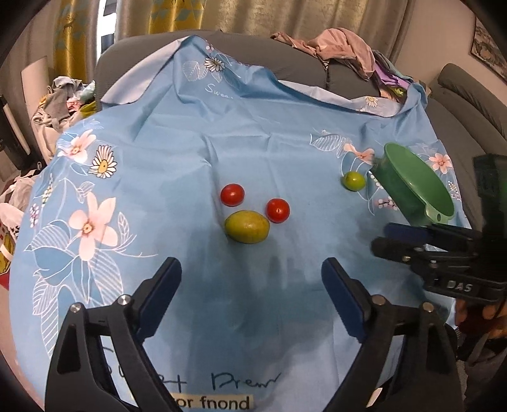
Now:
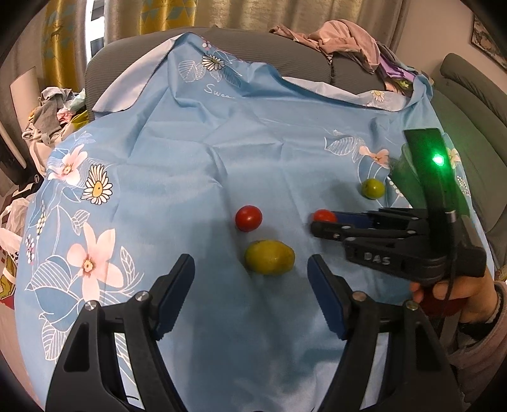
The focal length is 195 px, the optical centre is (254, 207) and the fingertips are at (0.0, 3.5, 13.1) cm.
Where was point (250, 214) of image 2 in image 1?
[233, 190]
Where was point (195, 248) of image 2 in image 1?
[184, 217]
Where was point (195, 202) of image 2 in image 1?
[187, 179]
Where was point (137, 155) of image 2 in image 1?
[141, 140]
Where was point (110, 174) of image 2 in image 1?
[116, 154]
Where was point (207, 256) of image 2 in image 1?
[193, 223]
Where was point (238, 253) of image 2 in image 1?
[220, 221]
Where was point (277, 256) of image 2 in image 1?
[252, 223]
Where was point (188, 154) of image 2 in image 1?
[185, 141]
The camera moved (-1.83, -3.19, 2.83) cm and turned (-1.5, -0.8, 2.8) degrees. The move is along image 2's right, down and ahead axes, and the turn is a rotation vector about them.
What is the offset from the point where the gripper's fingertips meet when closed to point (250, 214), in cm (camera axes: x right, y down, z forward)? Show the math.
Match in image 1: (233, 190)
Lens distortion: small
With the camera's turn undone = (233, 190) rotated by (1.5, 0.8, -2.8) degrees = (235, 186)
Shift in y = 186 - 214 = -28 px
Pixels from centre = 186 - 207 = -21 px
Depth = (focal length × move down - pixels from centre × move ahead) / shift = (195 × (-3.19) - (-21) × 2.83) / (-28) = (-622.05 - (-59.43)) / (-28) = -562.62 / (-28) = 20.1 cm
Right of the camera = (x - centre x) × depth / focal length = (250 - 254) × 20.1 / 195 = -0.4 cm
Down from the camera = (y - centre y) × depth / focal length = (214 - 207) × 20.1 / 195 = 0.7 cm
From the fingertips = (right, down, depth) - fingertips = (-0.4, 0.7, 20.1) - (0.0, 3.5, 13.1) = (-0.4, -2.8, 7.0) cm
Between the fingers? no
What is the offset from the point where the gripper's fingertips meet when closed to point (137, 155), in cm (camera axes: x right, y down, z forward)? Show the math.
Match in image 1: (141, 140)
Lens distortion: too large to triangulate
Depth ≈ 24.2 cm
Right of the camera ≈ -17.1 cm
Down from the camera ≈ -7.6 cm
From the fingertips = (right, down, depth) - fingertips = (-17.1, -7.6, 24.2) - (0.0, 3.5, 13.1) = (-17.1, -11.1, 11.1) cm
Between the fingers? no
